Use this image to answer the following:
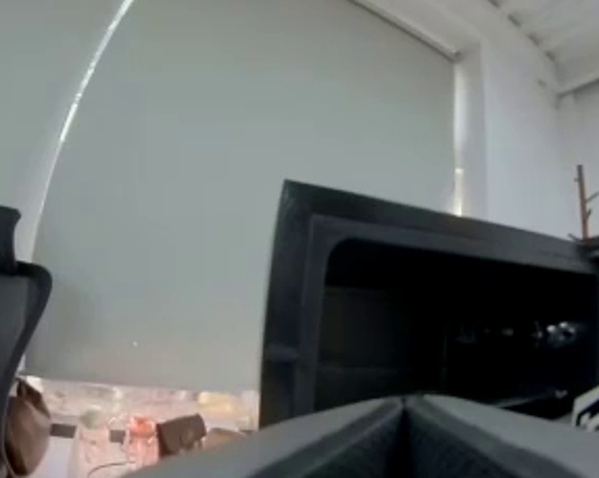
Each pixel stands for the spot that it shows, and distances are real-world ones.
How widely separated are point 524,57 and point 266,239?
2.11 meters

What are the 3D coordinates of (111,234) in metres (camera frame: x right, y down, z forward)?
(-0.629, -0.015, 1.039)

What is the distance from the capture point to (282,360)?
195 mm

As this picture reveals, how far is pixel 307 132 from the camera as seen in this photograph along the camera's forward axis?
51.95 inches

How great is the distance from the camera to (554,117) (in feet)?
5.82

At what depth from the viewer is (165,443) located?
84.2 cm

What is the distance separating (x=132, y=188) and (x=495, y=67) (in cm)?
202.4

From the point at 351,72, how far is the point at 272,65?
39.8 centimetres

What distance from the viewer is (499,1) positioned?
1459 mm

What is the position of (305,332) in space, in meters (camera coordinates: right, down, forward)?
(0.003, 0.060, 0.199)

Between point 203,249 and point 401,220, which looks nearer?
point 401,220

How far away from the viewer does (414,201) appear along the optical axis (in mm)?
1461

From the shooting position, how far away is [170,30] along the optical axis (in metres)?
1.16

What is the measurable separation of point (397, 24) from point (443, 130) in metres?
0.69

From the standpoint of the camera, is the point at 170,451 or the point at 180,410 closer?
the point at 170,451

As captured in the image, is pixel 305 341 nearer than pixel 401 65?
Yes

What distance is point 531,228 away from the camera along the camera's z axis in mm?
1469

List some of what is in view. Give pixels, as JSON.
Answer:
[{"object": "fridge", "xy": [443, 307]}]
